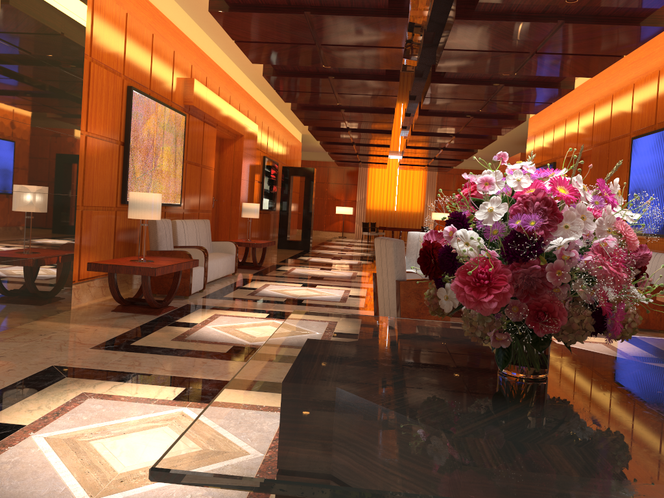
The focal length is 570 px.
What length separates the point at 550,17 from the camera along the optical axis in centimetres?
594

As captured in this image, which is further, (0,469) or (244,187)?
(244,187)

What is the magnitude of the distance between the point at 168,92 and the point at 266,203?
24.7ft

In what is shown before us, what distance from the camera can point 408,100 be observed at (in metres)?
14.6

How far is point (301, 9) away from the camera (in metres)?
6.15

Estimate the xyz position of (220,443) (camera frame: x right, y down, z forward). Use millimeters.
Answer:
(-204, 398, 1054)

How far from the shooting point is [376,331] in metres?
2.17

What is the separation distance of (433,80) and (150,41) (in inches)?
164

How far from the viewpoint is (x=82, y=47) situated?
231 inches

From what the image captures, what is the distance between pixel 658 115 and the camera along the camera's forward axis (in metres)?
7.90

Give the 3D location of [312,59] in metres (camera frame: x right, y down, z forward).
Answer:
(-0.27, -2.30, 7.97)

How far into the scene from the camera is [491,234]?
1429 mm

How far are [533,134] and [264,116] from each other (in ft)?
22.8

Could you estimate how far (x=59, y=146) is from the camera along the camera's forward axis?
5.57 metres

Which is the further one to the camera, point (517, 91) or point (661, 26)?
point (517, 91)

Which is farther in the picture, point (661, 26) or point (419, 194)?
point (419, 194)

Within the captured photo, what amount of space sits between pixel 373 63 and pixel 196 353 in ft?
16.3

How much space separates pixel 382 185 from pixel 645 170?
67.5 feet

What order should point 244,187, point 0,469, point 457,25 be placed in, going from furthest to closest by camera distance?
1. point 244,187
2. point 457,25
3. point 0,469

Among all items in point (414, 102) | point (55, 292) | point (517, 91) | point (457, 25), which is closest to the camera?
point (55, 292)

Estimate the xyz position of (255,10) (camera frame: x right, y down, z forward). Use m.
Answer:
(-0.83, -2.33, 6.19)

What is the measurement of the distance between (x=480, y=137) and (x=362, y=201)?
46.7 feet

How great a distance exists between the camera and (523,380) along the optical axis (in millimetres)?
1609
